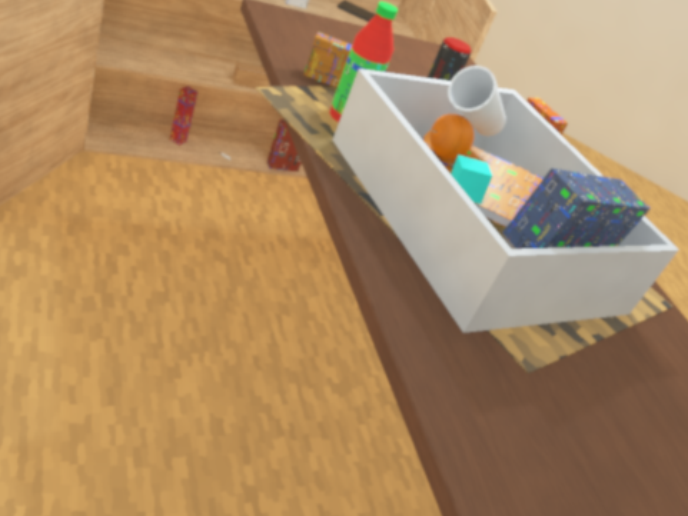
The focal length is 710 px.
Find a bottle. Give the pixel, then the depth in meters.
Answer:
[366, 55], 1.063 meters

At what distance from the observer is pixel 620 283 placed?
0.904m

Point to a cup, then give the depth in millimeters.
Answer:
(475,93), 1052 millimeters

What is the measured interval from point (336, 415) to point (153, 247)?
2.140 ft

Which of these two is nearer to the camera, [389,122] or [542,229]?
[542,229]

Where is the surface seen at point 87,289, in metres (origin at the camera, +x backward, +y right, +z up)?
(-1.688, -0.588, -0.072)

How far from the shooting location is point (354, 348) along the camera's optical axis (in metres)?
1.818

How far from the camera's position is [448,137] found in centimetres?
100.7

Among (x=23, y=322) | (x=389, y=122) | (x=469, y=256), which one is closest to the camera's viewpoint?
(x=469, y=256)

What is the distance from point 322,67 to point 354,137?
242mm

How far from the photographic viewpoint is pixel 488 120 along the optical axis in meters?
1.023

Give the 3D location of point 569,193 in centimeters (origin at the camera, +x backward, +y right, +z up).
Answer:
(-79.8, 25.7, 7.3)

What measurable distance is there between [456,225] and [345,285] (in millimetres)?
1182

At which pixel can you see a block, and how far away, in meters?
(472, 177), 0.947 meters

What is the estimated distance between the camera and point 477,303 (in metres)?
0.805

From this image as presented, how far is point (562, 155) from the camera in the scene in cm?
106.3

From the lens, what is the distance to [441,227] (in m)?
0.859

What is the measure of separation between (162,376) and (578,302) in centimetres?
97.9

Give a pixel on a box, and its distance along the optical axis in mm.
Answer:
(575, 212), 797 mm

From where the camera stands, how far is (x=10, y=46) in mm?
1563
